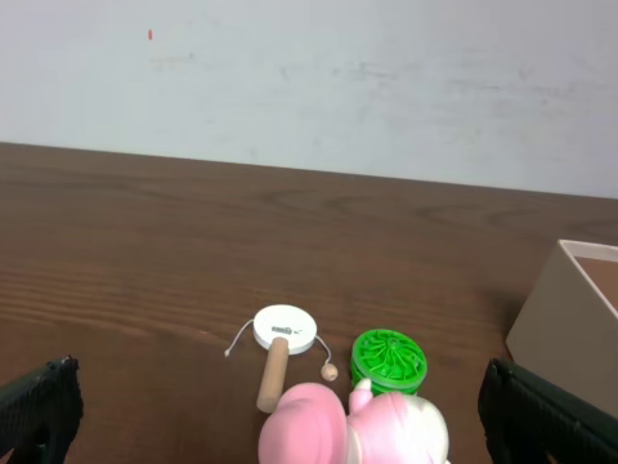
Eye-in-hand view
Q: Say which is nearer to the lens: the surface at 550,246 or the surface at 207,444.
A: the surface at 207,444
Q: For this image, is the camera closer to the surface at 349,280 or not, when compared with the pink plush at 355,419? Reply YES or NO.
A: NO
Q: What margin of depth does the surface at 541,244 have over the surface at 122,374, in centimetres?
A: ~22.4 centimetres
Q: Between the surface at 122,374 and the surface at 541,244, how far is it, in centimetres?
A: ~46.6 centimetres
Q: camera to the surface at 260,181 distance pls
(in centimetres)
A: ~57.0 centimetres
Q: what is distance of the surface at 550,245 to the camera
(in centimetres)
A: ~50.6 centimetres
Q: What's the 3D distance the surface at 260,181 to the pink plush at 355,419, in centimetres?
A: ~38.7 centimetres
